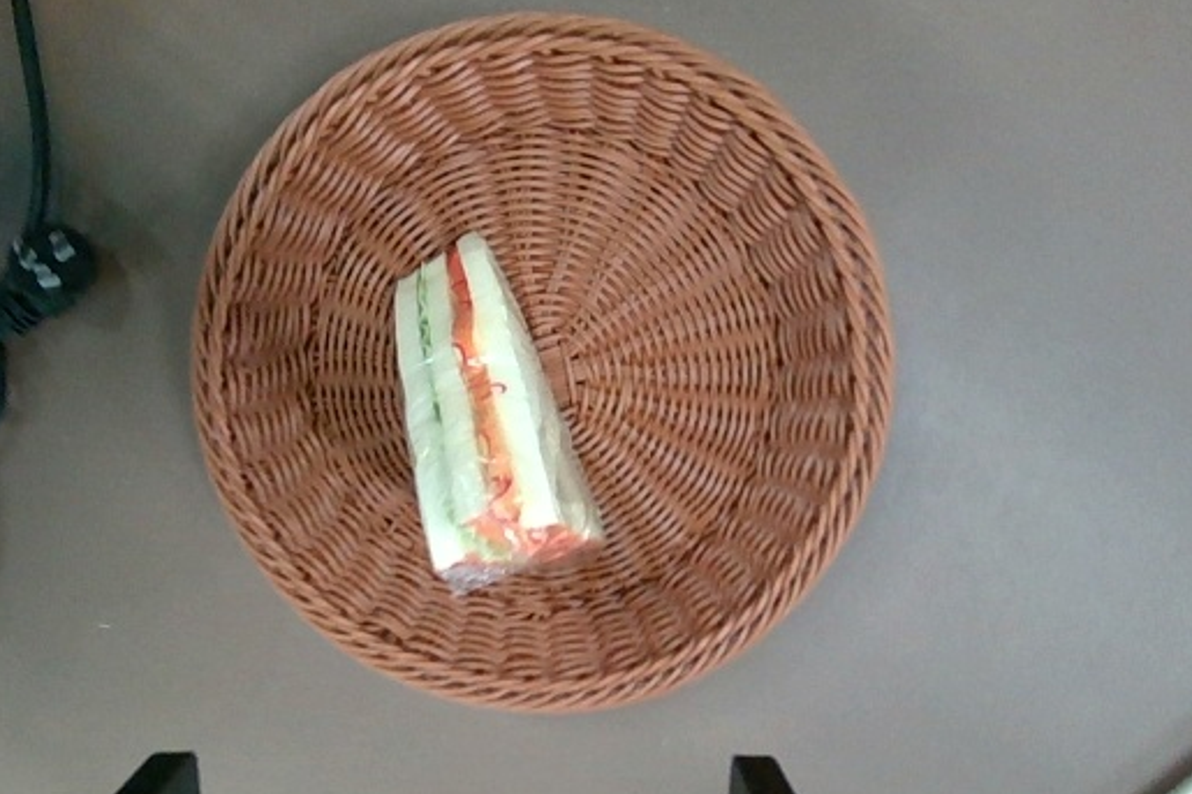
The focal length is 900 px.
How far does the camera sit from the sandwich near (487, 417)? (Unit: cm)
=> Roughly 33.3 centimetres
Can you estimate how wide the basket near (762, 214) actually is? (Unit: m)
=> Roughly 0.288 metres
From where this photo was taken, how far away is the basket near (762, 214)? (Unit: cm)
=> Roughly 37.6 centimetres
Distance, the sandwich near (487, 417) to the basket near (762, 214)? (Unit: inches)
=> Roughly 5.9 inches
